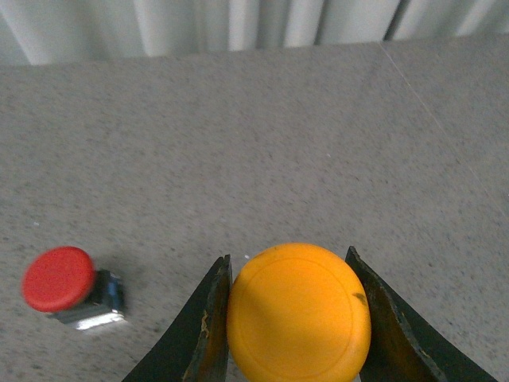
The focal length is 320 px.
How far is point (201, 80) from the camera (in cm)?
40.3
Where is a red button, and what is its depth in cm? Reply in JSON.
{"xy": [59, 278], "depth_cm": 17.6}
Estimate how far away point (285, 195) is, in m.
0.31
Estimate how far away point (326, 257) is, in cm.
8.4
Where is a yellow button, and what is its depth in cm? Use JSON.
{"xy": [299, 325], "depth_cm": 7.6}
